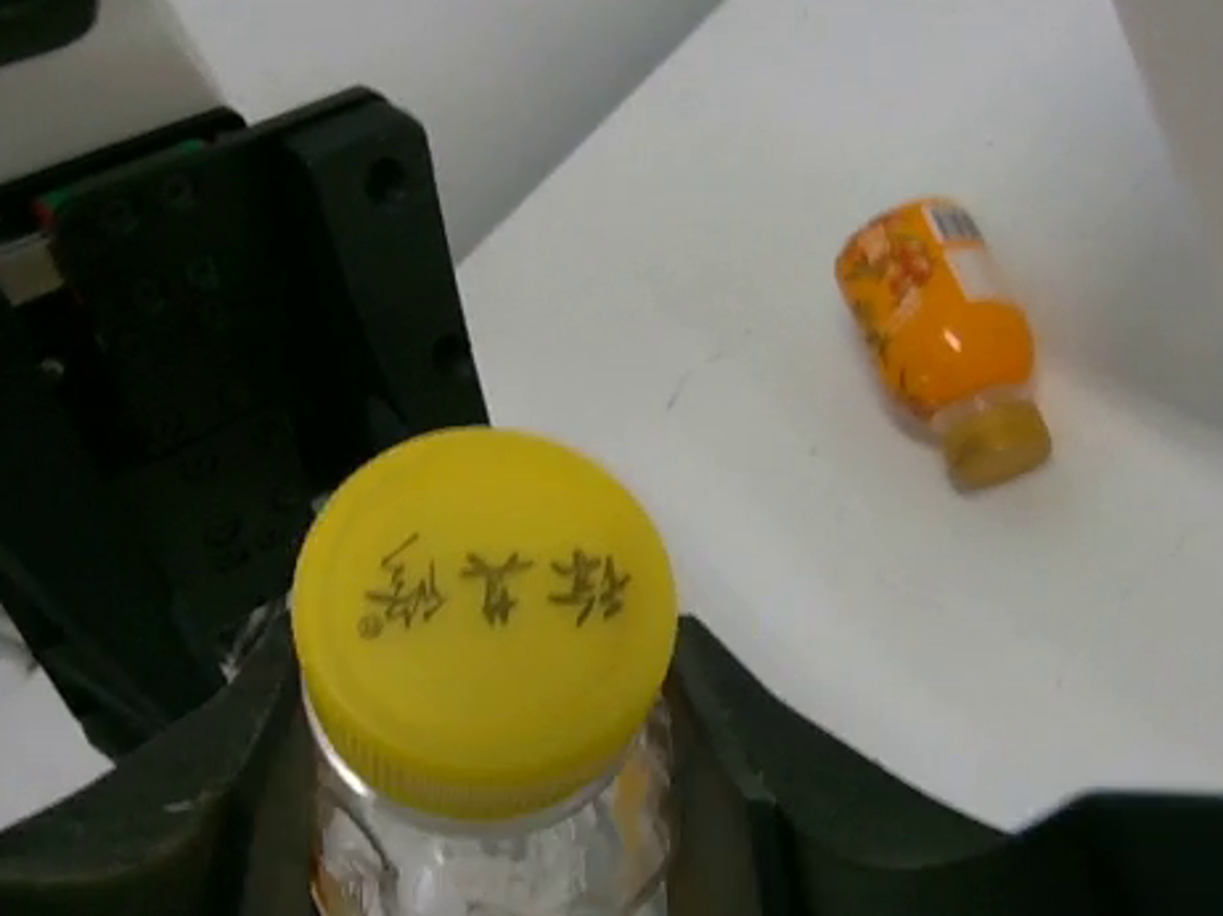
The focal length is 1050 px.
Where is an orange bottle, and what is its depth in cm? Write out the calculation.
Location: (941, 324)
Edges: (887, 216), (1016, 474)
Apparent size = sqrt((1016 - 887)^2 + (474 - 216)^2) = 288 px
Physical size: about 12.0 cm
Depth = focal length * physical size / apparent size = 1050 * 12.0 / 288 = 43.8 cm
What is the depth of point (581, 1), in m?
0.790
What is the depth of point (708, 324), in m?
0.578
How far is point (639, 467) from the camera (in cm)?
55.4
